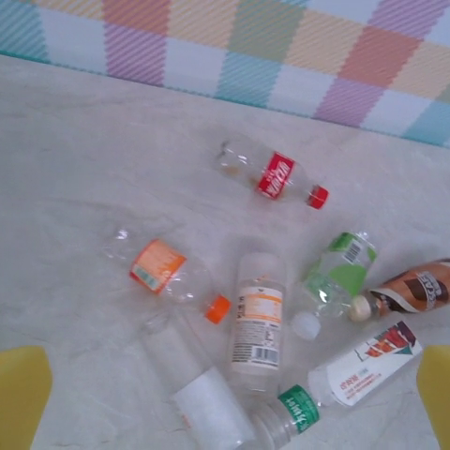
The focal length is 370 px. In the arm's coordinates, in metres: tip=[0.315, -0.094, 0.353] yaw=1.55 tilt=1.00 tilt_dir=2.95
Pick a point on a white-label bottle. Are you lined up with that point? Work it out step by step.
White-label bottle: at (256, 342)
Going straight down, the gripper lands at: (149, 418)
Gap right in the image ≈ 0.098 m
Gap up in the image ≈ 0.068 m
Image right, in the arm's axes = (cos(yaw), sin(yaw)) = (cos(1.55), sin(1.55)) = (0.021, 1.000)
Image up, in the arm's axes = (-sin(yaw), cos(yaw)) = (-1.000, 0.021)
Move = gap right × image right + gap up × image up = 0.098 × (0.021, 1.000) + 0.068 × (-1.000, 0.021) = (-0.066, 0.099) m
New position = tip + move = (0.315, -0.094) + (-0.066, 0.099) = (0.249, 0.005) m
Length of the move = √((-0.066)² + 0.099²) = 0.119 m
Lined up (within 0.02 m)? 0.119 ≥ 0.02, so no
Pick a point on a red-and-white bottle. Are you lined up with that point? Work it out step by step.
Red-and-white bottle: at (246, 159)
Going straight down, the gripper lands at: (149, 418)
Gap right in the image ≈ 0.091 m
Gap up in the image ≈ 0.300 m
Image right, in the arm's axes = (cos(yaw), sin(yaw)) = (cos(1.55), sin(1.55)) = (0.021, 1.000)
Image up, in the arm's axes = (-sin(yaw), cos(yaw)) = (-1.000, 0.021)
Move = gap right × image right + gap up × image up = 0.091 × (0.021, 1.000) + 0.300 × (-1.000, 0.021) = (-0.298, 0.097) m
New position = tip + move = (0.315, -0.094) + (-0.298, 0.097) = (0.017, 0.003) m
Length of the move = √((-0.298)² + 0.097²) = 0.313 m
Lined up (within 0.02 m)? 0.313 ≥ 0.02, so no
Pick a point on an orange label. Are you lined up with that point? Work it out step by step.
Orange label: at (157, 262)
Going straight down, the gripper lands at: (149, 418)
Gap right in the image ≈ -0.009 m (measured in the arm's xy plane; from this camera angle, the point appears right of the landing spot)
Gap up in the image ≈ 0.145 m
Image right, in the arm's axes = (cos(yaw), sin(yaw)) = (cos(1.55), sin(1.55)) = (0.021, 1.000)
Image up, in the arm's axes = (-sin(yaw), cos(yaw)) = (-1.000, 0.021)
Move = gap right × image right + gap up × image up = -0.009 × (0.021, 1.000) + 0.145 × (-1.000, 0.021) = (-0.145, -0.006) m
New position = tip + move = (0.315, -0.094) + (-0.145, -0.006) = (0.170, -0.100) m
Length of the move = √((-0.145)² + (-0.006)²) = 0.145 m
Lined up (within 0.02 m)? 0.145 ≥ 0.02, so no
